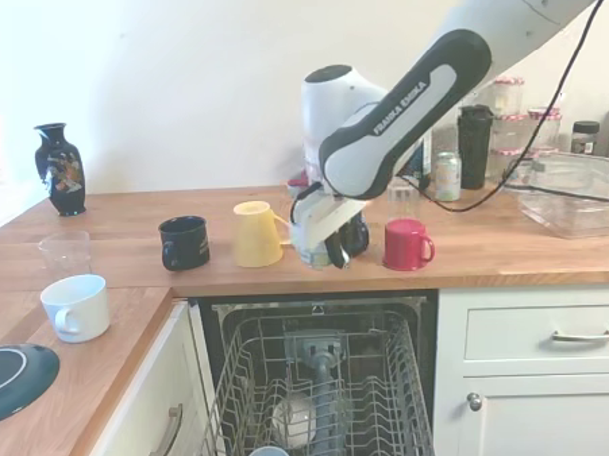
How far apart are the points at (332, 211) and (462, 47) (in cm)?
35.3
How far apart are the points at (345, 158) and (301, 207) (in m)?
0.16
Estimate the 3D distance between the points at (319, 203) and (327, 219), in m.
0.04
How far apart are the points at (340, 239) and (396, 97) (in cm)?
34.7
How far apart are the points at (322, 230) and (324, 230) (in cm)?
0.7
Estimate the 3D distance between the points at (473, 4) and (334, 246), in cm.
45.4
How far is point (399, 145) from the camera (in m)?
0.63
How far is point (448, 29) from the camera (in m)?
0.57
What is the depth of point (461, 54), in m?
0.56
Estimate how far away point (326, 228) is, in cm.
85.4
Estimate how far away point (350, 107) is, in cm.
74.1
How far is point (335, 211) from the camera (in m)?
0.86
